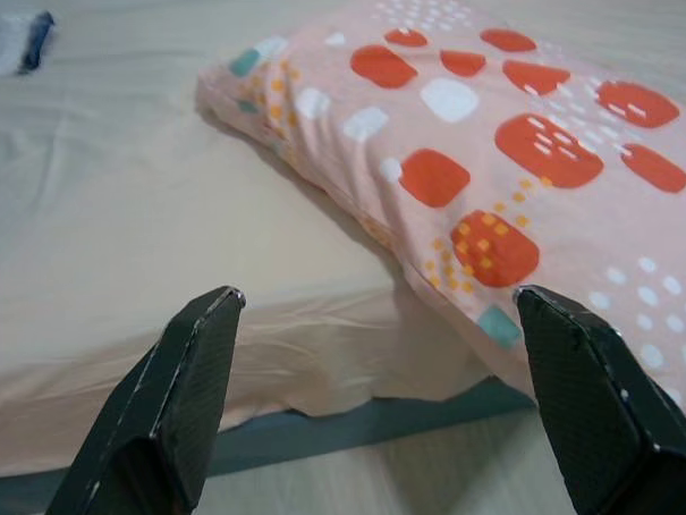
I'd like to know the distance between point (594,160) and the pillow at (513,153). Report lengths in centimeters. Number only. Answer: 7
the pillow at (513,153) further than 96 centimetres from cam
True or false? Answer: false
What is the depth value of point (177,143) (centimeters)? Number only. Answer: 61
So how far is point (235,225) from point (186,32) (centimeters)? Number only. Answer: 52
